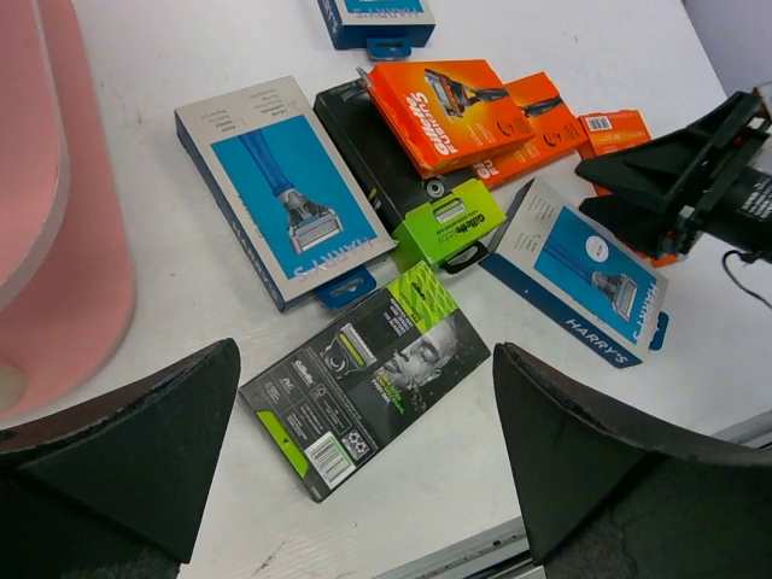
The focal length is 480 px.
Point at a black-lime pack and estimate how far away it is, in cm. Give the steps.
Position in the image: (346, 392)
Edges: (279, 445), (461, 311)
Apparent span = √((461 − 279)² + (445 − 311)²) = 226 px
Actual span ≈ 17.6 cm
Distance = focal length × actual span / apparent span = 480 × 17.6 / 226 = 37.4 cm
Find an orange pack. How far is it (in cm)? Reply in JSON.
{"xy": [559, 133], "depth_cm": 53.8}
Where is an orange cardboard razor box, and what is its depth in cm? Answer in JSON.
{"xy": [451, 113], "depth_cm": 41.8}
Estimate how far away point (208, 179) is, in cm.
40.1
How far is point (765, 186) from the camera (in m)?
0.340
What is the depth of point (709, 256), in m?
0.599
